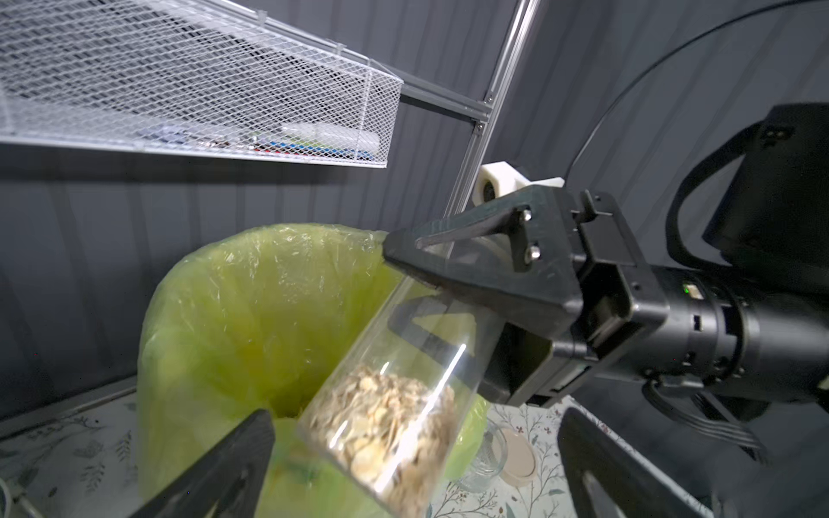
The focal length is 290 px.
Operator: so is the jar near (394, 364) within 30 millimetres of the fingertips in a straight line or what?
(1) No
(2) Yes
Robot: 2
Operator: i want the jar near (394, 364) where the oatmeal near (385, 425) is. how far left/right, up/down and forward/back in camera terms? Answer in millimetres.
Robot: 2 millimetres left, then 14 millimetres down, then 12 millimetres back
